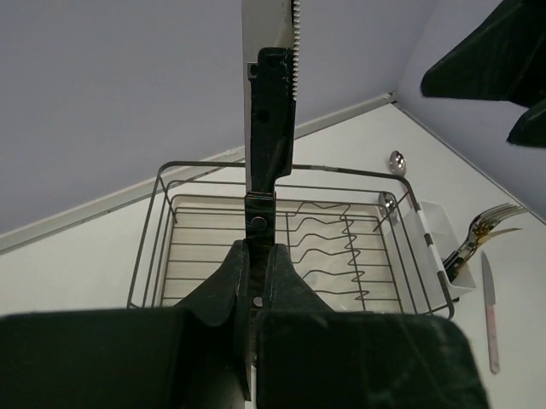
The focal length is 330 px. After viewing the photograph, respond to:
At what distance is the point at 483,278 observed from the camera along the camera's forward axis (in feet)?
2.038

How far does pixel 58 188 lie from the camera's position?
553mm

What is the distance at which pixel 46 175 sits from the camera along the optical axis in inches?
20.50

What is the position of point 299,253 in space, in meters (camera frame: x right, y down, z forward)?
(0.039, 0.074, 0.560)

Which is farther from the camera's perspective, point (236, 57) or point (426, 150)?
point (426, 150)

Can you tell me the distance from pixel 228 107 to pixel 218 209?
204mm

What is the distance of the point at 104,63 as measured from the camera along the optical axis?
450mm

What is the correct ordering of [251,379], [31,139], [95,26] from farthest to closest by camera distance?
[31,139] > [95,26] > [251,379]

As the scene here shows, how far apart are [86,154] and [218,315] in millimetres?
565

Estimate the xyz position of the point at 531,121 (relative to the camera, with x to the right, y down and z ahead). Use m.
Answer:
(0.106, -0.036, 0.136)

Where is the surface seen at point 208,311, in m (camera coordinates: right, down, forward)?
(-0.014, 0.022, 0.072)

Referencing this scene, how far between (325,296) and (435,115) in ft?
2.141

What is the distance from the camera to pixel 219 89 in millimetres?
600

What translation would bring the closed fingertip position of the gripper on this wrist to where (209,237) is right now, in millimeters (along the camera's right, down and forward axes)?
(-103, 30, 402)

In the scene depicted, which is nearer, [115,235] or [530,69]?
[530,69]

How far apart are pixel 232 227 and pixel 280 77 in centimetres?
47.8

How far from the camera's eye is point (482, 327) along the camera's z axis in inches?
22.11

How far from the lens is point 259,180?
122 mm

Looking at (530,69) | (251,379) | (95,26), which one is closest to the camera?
(251,379)

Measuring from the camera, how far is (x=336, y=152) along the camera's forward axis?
0.777 meters

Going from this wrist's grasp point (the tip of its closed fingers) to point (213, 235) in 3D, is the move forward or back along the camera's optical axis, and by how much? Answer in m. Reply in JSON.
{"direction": "forward", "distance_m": 0.405}

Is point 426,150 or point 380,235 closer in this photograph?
point 380,235

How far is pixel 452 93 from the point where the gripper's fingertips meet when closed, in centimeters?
14.4

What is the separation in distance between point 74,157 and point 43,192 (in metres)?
0.082

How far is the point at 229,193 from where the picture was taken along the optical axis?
0.655 m

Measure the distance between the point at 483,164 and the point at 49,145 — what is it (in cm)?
93.8

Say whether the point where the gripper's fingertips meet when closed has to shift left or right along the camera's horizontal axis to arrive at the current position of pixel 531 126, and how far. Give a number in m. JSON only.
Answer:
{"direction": "right", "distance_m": 0.112}
